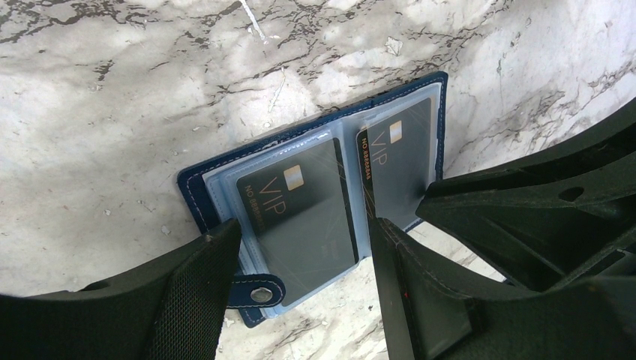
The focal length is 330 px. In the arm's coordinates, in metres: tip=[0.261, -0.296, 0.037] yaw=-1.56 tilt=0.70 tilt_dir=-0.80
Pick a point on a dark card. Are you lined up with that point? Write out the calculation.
Dark card: at (295, 198)
Spot straight below the gripper: (290, 211)
Gap right in the picture ≈ 0.002 m
Gap up in the picture ≈ 0.007 m
Picture right, in the arm's axes = (cos(yaw), sin(yaw)) = (cos(-1.56), sin(-1.56)) = (0.011, -1.000)
Picture up, in the arm's axes = (-sin(yaw), cos(yaw)) = (1.000, 0.011)
Move = gap right × picture right + gap up × picture up = 0.002 × (0.011, -1.000) + 0.007 × (1.000, 0.011) = (0.007, -0.002) m
New position = tip + move = (0.261, -0.296) + (0.007, -0.002) = (0.268, -0.298) m
Length of the move = √(0.007² + (-0.002)²) = 0.007 m
Lined up (within 0.02 m)? 0.007 < 0.02, so yes
